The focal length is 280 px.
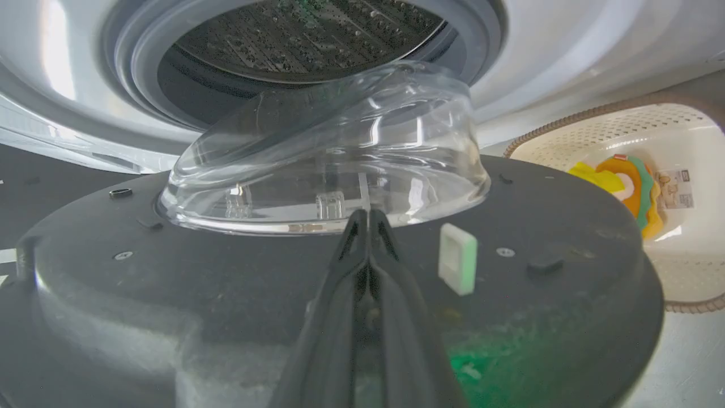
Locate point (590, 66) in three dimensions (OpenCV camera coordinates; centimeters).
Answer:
(20.7, -12.2, 24.5)

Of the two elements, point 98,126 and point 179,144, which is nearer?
point 98,126

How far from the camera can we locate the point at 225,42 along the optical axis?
0.362 meters

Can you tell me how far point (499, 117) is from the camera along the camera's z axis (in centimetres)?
38.3

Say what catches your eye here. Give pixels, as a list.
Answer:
- glass bowl [340, 153]
- grey rubber ring [142, 63]

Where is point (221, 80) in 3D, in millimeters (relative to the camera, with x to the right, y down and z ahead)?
(-174, -149, 343)

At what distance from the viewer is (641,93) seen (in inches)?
11.74

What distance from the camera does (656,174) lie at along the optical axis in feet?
1.253

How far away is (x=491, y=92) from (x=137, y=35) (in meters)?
0.325

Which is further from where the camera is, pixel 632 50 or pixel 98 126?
pixel 98 126

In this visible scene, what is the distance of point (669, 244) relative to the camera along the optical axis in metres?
0.379

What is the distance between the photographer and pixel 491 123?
0.409 m

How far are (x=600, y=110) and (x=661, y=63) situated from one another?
0.350 feet

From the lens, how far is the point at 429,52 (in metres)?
0.336

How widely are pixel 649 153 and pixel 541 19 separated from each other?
1.215ft

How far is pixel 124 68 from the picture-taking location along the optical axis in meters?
0.179

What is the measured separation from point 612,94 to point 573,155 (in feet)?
0.622

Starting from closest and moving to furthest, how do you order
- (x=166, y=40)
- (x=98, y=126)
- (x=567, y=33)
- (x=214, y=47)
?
1. (x=166, y=40)
2. (x=567, y=33)
3. (x=98, y=126)
4. (x=214, y=47)
